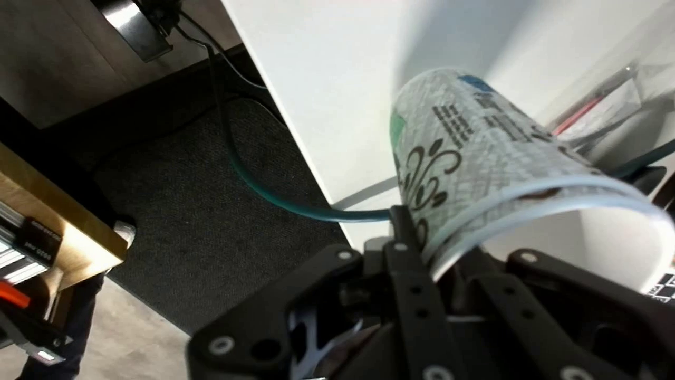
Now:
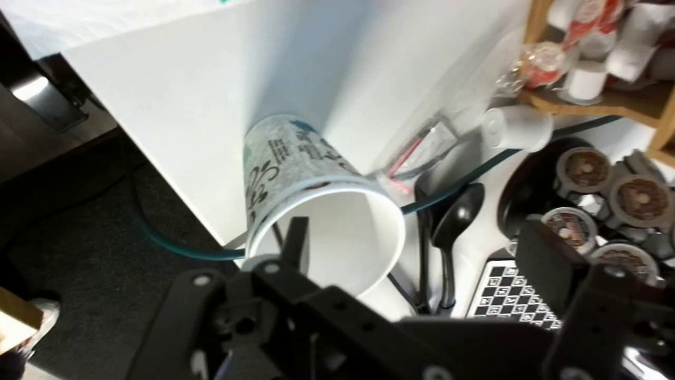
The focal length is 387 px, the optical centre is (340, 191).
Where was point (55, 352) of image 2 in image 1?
[129, 271]
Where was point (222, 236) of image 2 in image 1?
[332, 194]
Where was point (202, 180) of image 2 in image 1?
[324, 124]
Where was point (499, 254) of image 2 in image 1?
hidden
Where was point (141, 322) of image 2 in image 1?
[204, 256]
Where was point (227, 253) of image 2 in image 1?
[334, 213]
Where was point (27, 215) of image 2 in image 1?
[112, 141]
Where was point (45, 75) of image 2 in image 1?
[135, 1]
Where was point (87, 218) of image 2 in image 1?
[164, 151]
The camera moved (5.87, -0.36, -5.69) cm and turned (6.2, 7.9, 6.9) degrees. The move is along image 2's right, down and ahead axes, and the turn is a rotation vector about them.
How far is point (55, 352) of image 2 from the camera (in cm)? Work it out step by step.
Match in image 1: (129, 271)
Lens distortion: small
Without the rotation = (129, 271) rotated by (-6.2, -7.9, -6.9) degrees = (60, 357)
Shift in x = 60 - 55 = 5 px, too small to triangulate
Depth by eye ~ 145.3 cm
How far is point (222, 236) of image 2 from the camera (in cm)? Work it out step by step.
Match in image 1: (332, 194)
Lens distortion: small
Without the rotation = (332, 194) rotated by (-6.2, -7.9, -6.9) degrees = (281, 241)
Shift in x = 281 - 222 = 59 px
Pixels from centre = 281 - 340 = -59 px
Depth = (focal length * move right - pixels from centre * move ahead) / shift = (387 * 5.87 - (-59) * (-5.69)) / 59 = (2271.69 - 335.71) / 59 = 1935.98 / 59 = 32.8 cm
